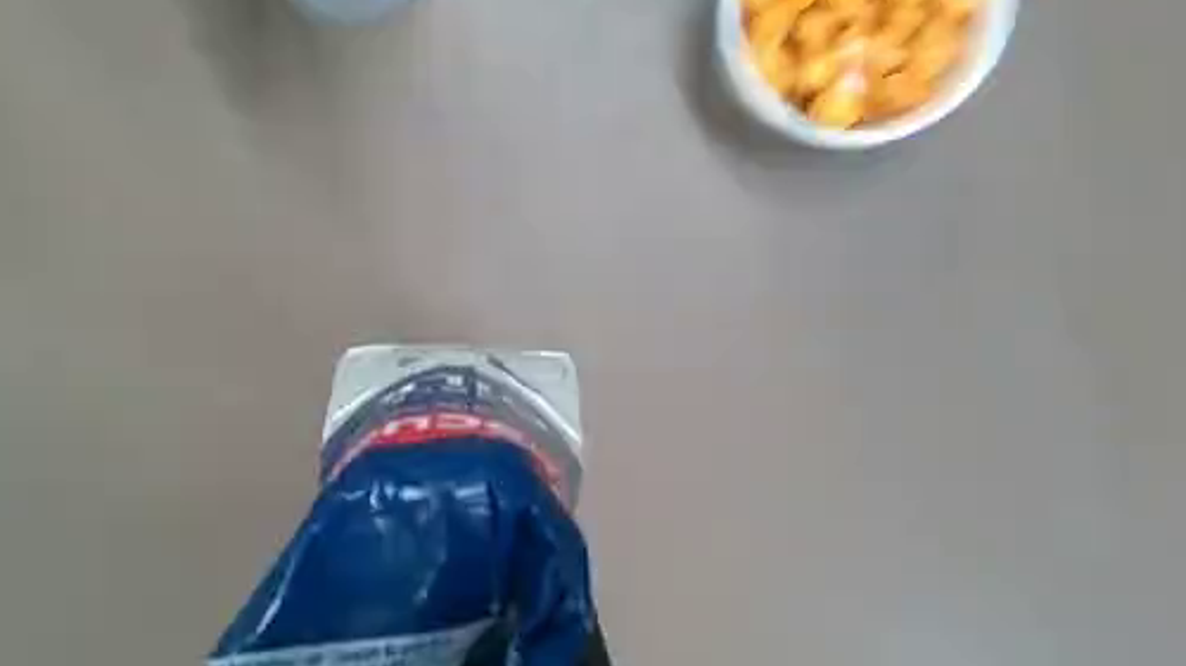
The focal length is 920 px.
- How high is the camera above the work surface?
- The camera is 0.465 meters above the work surface.
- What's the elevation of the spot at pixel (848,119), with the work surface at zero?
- Relative to the work surface, the height of the spot at pixel (848,119) is 0.058 meters.
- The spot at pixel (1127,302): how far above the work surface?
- Measured up from the work surface, the spot at pixel (1127,302) is at 0.000 meters.
